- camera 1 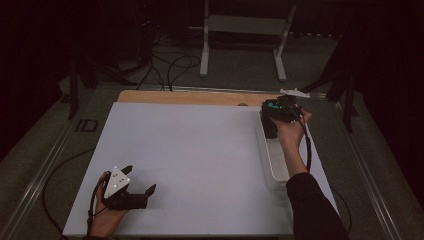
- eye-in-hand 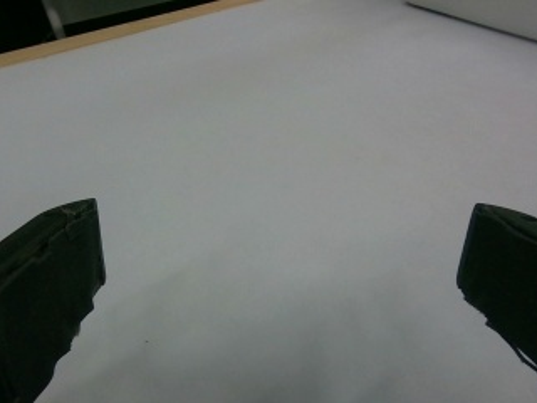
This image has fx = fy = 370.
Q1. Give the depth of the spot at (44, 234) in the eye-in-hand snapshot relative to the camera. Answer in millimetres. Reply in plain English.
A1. The distance from the camera to the spot at (44, 234) in the eye-in-hand snapshot comes out to 70 mm.

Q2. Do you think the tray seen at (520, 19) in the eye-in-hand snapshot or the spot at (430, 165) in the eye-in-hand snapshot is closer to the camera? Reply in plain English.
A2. Of the tray seen at (520, 19) in the eye-in-hand snapshot and the spot at (430, 165) in the eye-in-hand snapshot, nearest the camera position is the spot at (430, 165) in the eye-in-hand snapshot.

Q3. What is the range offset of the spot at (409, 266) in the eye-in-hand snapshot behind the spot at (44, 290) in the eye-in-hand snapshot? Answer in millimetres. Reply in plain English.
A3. Compared with the spot at (44, 290) in the eye-in-hand snapshot, the spot at (409, 266) in the eye-in-hand snapshot is farther from the lens by 109 mm.

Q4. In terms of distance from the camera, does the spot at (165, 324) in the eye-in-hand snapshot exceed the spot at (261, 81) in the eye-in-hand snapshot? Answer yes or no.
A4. No.

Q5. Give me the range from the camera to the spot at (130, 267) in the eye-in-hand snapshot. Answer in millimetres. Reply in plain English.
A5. The spot at (130, 267) in the eye-in-hand snapshot has a depth from the camera of 171 mm.

